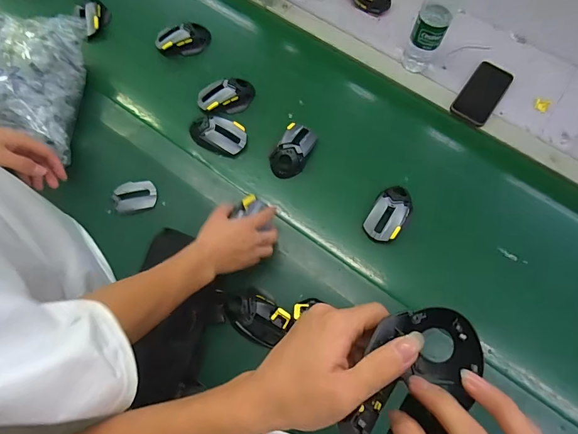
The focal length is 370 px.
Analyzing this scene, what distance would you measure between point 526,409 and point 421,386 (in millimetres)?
482

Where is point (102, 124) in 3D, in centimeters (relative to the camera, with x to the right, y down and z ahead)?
(-37.7, -18.7, 74.1)

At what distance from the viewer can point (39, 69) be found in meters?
0.652

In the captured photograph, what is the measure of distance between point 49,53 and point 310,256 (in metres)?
0.616

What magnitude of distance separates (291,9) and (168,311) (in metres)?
0.732

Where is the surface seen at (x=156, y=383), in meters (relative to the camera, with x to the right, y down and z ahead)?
(-0.186, 0.232, 0.512)

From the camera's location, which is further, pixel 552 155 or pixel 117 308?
pixel 552 155

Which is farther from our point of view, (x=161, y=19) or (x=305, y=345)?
(x=161, y=19)

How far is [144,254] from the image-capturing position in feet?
2.154

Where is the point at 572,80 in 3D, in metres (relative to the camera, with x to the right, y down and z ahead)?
(0.602, -0.289, 0.778)

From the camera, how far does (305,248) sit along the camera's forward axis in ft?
2.143

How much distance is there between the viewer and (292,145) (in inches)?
27.16

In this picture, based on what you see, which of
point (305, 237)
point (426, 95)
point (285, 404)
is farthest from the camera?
point (426, 95)

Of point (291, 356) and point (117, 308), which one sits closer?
point (291, 356)

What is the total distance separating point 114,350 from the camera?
12.90 inches

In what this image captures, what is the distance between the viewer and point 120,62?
87.9 cm

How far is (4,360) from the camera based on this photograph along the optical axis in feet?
0.821

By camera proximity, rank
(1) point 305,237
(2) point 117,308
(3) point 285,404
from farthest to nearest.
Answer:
(1) point 305,237 → (2) point 117,308 → (3) point 285,404

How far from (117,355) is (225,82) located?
57.0cm

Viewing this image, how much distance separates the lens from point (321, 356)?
0.249 m

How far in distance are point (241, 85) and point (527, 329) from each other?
3.219 feet

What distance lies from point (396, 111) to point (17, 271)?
74.4 cm

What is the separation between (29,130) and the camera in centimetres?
62.7
